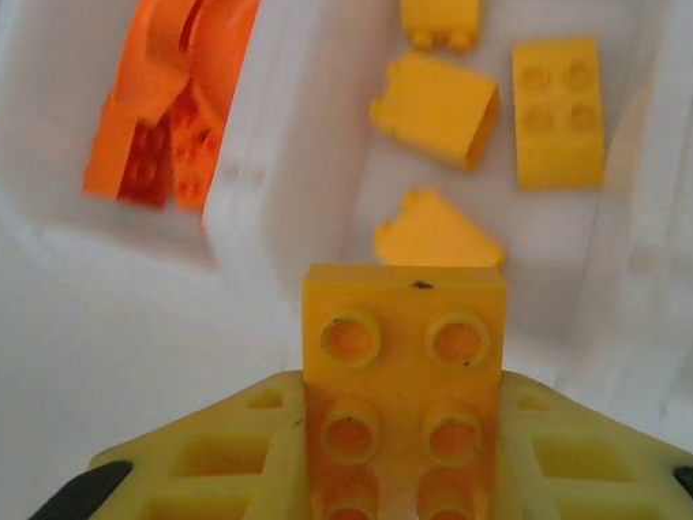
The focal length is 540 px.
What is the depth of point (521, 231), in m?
0.217
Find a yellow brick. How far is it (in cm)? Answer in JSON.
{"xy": [401, 340], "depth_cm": 8.2}
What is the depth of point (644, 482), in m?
0.061
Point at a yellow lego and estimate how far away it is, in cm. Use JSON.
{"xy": [555, 71], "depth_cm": 20.1}
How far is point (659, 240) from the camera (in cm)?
13.3
